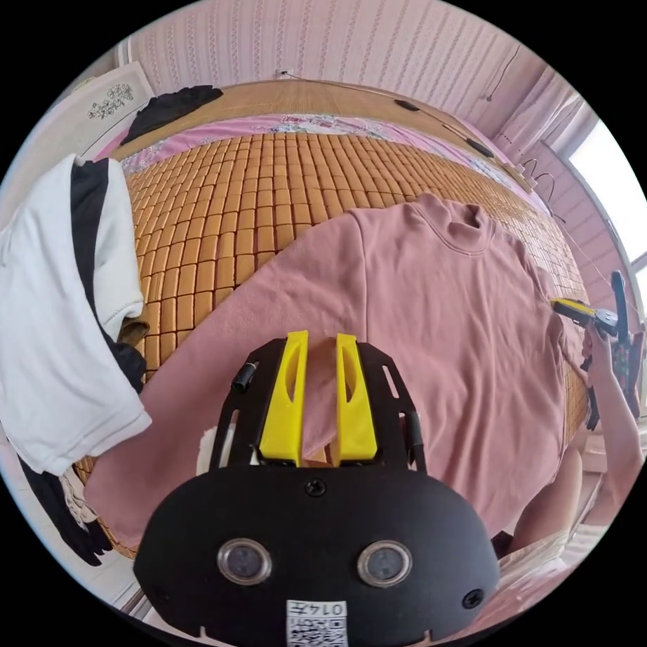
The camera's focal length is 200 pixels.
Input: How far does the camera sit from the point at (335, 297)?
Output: 18.8 cm.
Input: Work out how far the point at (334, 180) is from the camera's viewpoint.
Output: 26.8 cm.
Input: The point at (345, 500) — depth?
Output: 4.0 cm.
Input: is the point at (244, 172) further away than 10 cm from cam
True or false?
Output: True.
